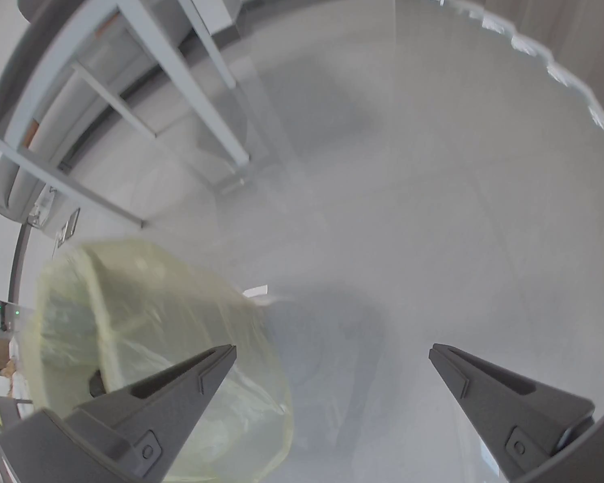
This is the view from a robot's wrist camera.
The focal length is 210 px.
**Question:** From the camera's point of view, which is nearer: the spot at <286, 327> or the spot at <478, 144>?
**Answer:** The spot at <286, 327>.

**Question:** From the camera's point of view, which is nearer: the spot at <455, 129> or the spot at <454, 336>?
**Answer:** The spot at <454, 336>.

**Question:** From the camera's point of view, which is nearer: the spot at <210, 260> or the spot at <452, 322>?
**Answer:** The spot at <452, 322>.

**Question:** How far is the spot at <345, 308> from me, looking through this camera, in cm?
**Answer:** 34.1 centimeters.

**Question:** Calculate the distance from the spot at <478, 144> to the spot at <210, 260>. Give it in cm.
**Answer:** 75.1 centimeters.

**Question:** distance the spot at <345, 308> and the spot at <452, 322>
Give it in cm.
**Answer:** 18.6 centimeters.

